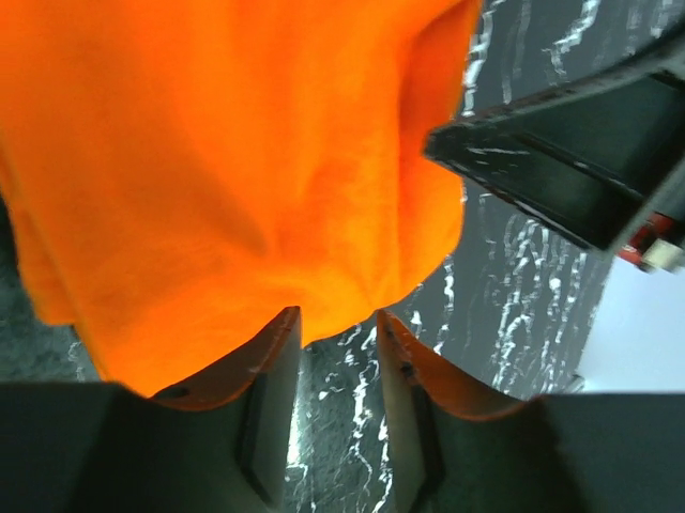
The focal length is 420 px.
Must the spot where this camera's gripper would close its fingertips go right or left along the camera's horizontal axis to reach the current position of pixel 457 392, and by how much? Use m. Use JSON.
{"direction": "right", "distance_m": 0.022}

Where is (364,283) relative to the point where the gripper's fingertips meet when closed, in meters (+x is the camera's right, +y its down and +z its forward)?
(0.013, -0.007, 0.070)

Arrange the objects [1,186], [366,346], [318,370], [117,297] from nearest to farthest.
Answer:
[1,186] < [117,297] < [318,370] < [366,346]

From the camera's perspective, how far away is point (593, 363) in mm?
703

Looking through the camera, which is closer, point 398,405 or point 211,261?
point 398,405

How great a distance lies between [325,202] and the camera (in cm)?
19.5

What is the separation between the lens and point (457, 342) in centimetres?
37.4

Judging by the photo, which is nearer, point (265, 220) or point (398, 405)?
point (398, 405)

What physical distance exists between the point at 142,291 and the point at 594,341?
73.0 cm

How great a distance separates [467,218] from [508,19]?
131 millimetres

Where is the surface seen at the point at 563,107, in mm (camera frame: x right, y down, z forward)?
(77, -54, 146)

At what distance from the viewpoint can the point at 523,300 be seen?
1.424 feet

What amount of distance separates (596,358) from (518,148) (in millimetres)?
679

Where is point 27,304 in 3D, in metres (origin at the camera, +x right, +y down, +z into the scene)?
(-0.115, 0.016, 0.150)

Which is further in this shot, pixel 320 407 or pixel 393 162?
pixel 320 407

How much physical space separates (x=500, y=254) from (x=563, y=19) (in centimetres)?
18.3

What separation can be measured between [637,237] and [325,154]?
12.7 centimetres

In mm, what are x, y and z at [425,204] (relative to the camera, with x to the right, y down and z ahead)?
(44, -30, 228)

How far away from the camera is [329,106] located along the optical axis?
0.592 ft

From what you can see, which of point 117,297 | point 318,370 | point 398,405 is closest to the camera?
point 398,405

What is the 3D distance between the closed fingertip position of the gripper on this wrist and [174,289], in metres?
0.07

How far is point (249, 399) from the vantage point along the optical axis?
0.07 m

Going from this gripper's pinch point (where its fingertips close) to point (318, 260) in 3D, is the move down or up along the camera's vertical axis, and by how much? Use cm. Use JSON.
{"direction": "up", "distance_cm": 1.9}

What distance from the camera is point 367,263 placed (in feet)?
0.71

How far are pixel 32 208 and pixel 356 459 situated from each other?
0.29 m

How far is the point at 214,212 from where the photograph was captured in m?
0.17

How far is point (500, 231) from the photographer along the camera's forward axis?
350 mm
